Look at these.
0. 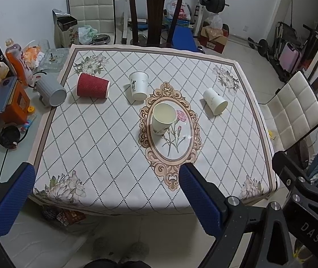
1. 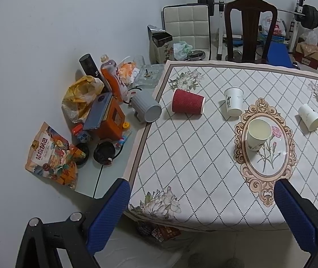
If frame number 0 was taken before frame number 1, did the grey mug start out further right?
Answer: No
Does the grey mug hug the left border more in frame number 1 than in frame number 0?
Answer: No
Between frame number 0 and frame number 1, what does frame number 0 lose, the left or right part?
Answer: Left
